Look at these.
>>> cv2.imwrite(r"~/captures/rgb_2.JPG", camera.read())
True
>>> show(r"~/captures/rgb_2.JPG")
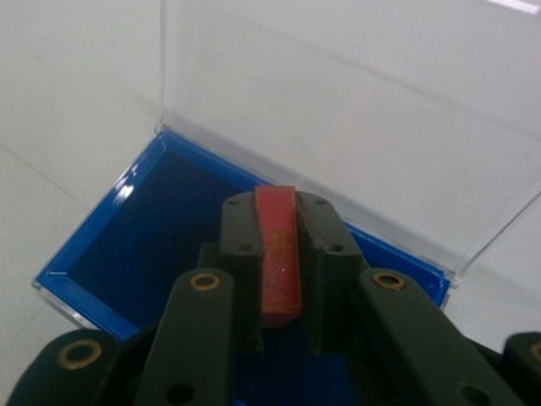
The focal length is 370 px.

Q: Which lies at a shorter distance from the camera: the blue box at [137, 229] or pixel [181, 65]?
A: blue box at [137, 229]
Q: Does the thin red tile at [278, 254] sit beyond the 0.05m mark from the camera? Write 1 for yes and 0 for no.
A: 1
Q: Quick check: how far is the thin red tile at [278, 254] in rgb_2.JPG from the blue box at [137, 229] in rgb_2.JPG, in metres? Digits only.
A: 0.075
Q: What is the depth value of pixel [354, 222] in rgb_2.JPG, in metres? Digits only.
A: 0.165
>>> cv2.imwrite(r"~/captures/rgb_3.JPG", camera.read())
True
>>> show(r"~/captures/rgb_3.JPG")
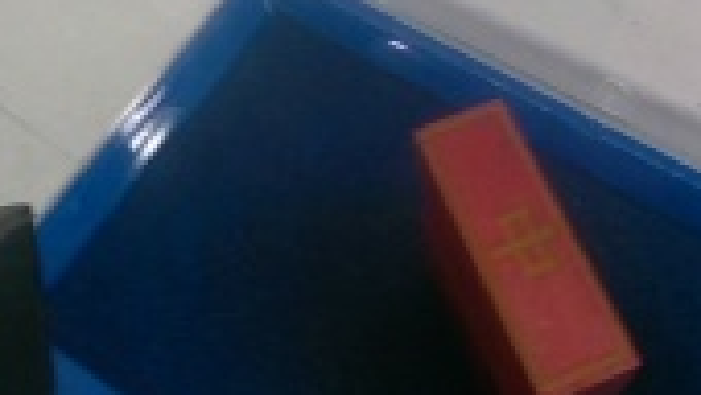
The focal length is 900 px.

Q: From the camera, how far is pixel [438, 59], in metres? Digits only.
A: 0.147
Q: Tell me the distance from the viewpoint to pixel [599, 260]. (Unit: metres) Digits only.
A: 0.133
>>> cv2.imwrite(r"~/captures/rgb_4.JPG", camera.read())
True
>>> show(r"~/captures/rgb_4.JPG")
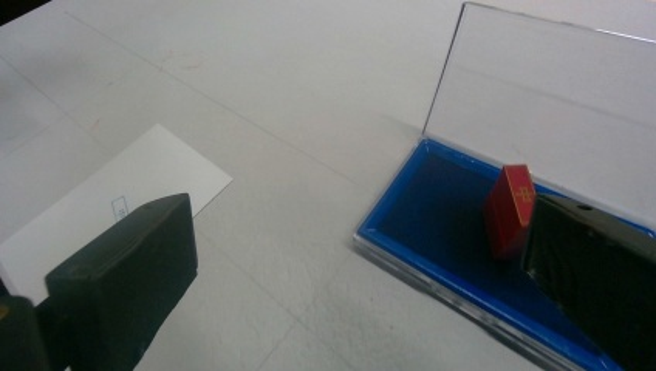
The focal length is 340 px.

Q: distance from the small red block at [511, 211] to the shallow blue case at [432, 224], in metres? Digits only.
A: 0.045
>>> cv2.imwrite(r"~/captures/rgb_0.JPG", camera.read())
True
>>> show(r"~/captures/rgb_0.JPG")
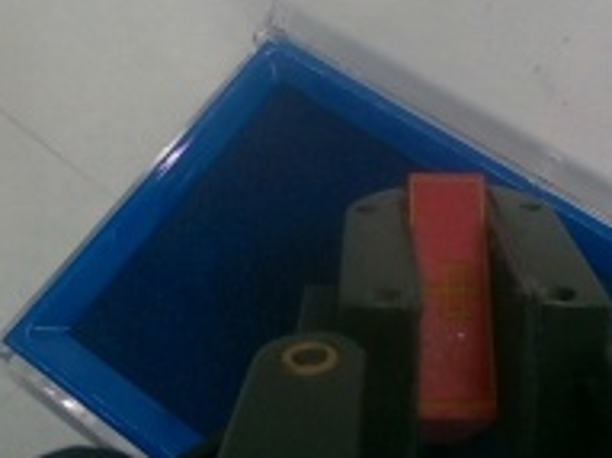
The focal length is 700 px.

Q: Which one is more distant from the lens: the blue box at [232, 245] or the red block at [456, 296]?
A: blue box
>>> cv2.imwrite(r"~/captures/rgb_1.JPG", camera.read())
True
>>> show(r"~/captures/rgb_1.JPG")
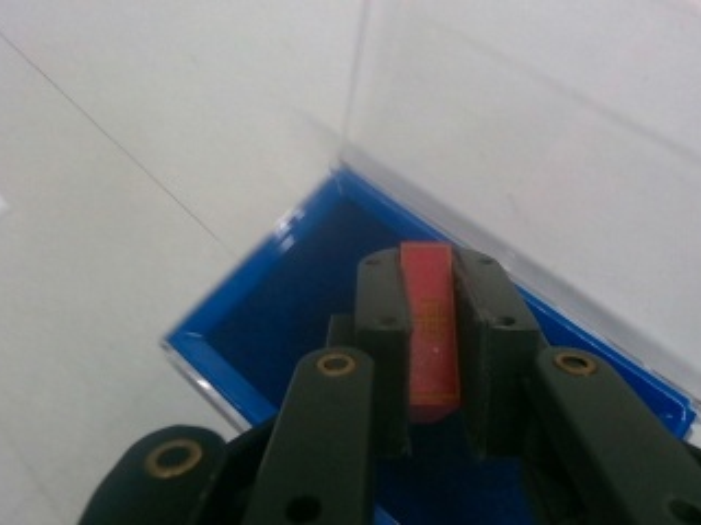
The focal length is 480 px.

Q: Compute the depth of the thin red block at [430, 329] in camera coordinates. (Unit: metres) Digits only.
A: 0.093
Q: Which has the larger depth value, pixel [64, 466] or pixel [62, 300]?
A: pixel [62, 300]
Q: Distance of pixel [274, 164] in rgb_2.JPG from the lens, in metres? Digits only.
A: 0.177
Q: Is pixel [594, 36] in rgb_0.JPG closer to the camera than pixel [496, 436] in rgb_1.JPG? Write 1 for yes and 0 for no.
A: 0
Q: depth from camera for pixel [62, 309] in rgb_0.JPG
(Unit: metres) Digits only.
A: 0.135
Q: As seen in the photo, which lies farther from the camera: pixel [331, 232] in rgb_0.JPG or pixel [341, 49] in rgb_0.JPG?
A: pixel [341, 49] in rgb_0.JPG
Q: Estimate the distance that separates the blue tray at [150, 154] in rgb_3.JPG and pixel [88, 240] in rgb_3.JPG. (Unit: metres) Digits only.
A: 0.017
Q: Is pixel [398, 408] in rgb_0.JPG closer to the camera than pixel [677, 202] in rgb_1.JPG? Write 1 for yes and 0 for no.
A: 1
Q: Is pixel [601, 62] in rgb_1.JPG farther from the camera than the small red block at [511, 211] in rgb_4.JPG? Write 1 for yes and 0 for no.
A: 1
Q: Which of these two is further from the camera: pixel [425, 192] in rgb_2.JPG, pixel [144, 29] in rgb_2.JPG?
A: pixel [144, 29] in rgb_2.JPG
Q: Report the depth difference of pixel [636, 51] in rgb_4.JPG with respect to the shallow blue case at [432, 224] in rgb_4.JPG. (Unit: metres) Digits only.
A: 0.072
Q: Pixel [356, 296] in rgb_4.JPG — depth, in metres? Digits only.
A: 0.192
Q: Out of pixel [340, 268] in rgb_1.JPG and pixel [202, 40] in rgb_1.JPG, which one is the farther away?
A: pixel [202, 40] in rgb_1.JPG
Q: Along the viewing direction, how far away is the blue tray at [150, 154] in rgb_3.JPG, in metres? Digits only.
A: 0.149
